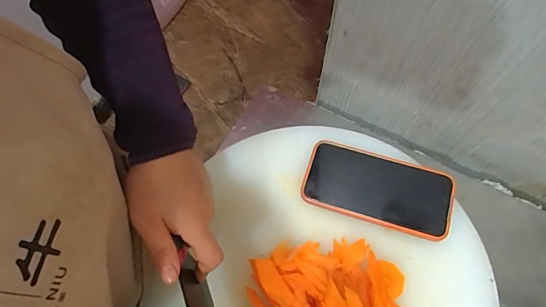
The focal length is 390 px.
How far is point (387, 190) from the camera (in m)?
0.435
